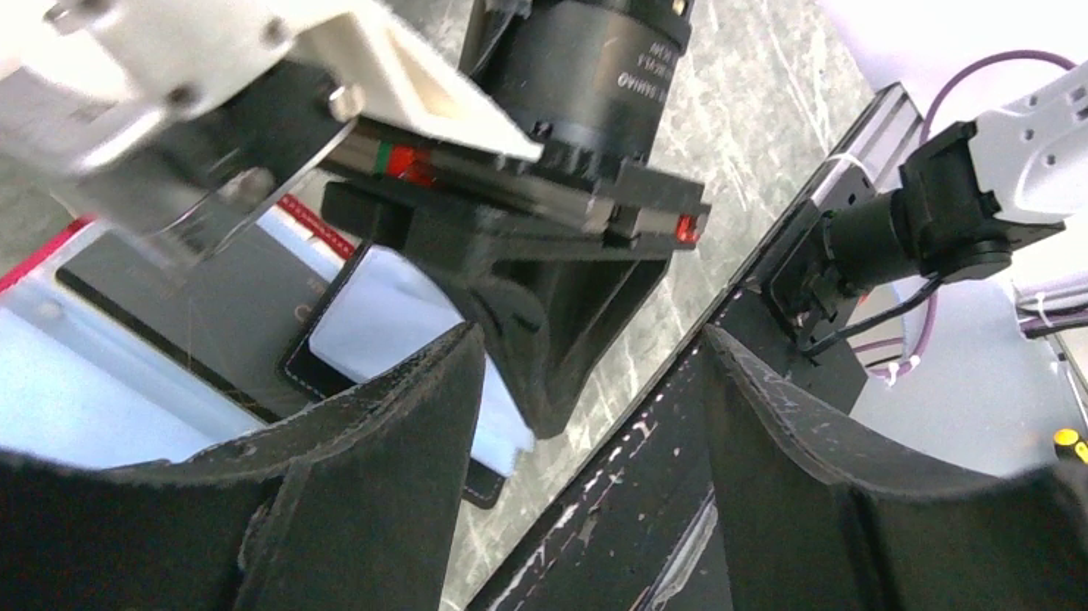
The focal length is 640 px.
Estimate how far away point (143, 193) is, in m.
0.084
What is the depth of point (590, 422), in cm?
31.4
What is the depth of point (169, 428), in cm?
20.3
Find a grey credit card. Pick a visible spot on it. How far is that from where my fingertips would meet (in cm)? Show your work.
Where the fingertips would meet: at (590, 337), depth: about 14.9 cm
Grey credit card: at (218, 316), depth: about 22.0 cm
Forward = object depth - fingertip depth = 22.0 - 14.9 = 7.1 cm
Right of the fingertips: about -13.3 cm
Down from the fingertips: about 0.1 cm
Straight-line distance = sqrt(forward^2 + right^2 + down^2) = sqrt(7.1^2 + (-13.3)^2 + 0.1^2) = 15.1 cm
